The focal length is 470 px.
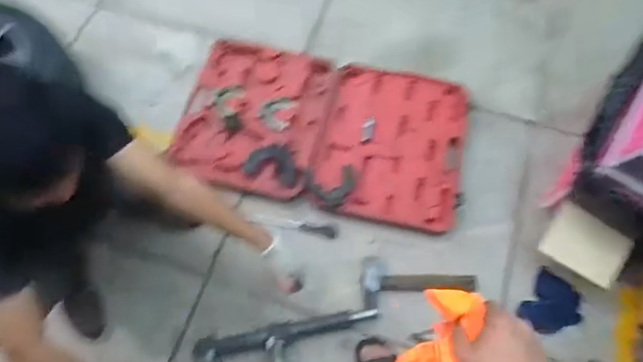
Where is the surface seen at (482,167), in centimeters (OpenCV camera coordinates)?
(62.3, -5.3, 180.1)

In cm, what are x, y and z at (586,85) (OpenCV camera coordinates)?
(88.9, -32.0, 156.0)

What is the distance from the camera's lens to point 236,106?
61.62 inches

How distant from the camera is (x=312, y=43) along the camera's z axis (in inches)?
70.16

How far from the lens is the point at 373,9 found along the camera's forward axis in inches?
69.44

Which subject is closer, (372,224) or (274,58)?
(372,224)

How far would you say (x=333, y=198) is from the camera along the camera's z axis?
145.0 centimetres

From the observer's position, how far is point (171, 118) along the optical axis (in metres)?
1.784

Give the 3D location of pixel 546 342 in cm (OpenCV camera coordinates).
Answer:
(67.2, 48.2, 139.3)

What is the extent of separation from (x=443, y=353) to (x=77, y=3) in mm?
2289

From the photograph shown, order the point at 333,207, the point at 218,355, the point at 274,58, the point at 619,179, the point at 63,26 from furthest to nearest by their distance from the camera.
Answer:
the point at 63,26 → the point at 274,58 → the point at 333,207 → the point at 218,355 → the point at 619,179

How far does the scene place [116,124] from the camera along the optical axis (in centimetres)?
94.5

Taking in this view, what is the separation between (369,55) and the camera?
180.9 centimetres

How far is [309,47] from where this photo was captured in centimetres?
178.4

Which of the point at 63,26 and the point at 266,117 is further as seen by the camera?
the point at 63,26

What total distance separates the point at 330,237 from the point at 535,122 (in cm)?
87.0

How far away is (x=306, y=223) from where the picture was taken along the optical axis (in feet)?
4.752

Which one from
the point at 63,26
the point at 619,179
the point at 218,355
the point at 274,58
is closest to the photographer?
the point at 619,179

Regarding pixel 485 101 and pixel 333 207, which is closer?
pixel 333 207

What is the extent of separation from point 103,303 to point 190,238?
0.982 feet

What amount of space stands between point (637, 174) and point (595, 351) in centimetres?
53.6

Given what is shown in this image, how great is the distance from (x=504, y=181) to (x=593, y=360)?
679mm

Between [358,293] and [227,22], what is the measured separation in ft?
3.769
